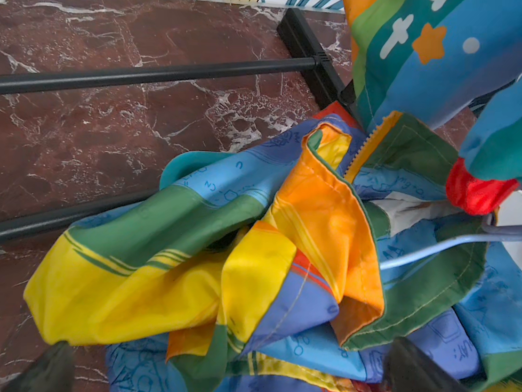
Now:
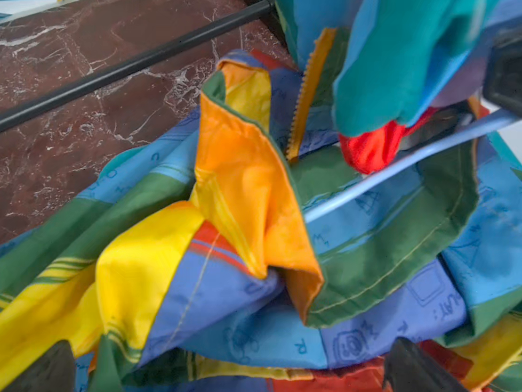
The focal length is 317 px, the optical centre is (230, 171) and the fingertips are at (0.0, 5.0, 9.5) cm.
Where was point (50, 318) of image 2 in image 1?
[155, 295]
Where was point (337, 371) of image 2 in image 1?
out of view
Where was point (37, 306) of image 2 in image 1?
[149, 283]
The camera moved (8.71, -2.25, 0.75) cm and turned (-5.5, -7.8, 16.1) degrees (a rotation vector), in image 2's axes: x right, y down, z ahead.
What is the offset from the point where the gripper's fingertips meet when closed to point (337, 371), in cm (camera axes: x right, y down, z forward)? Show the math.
Same point in image 1: out of view, so can't triangulate
Depth ≈ 14.9 cm
Right of the camera ≈ 5.1 cm
Down from the camera ≈ 8.8 cm
From the fingertips = (right, down, depth) - fingertips = (5.1, 8.8, 14.9) - (0.0, 5.0, 9.5) = (5.1, 3.8, 5.4) cm
Would closing now pinch that exact spot? no
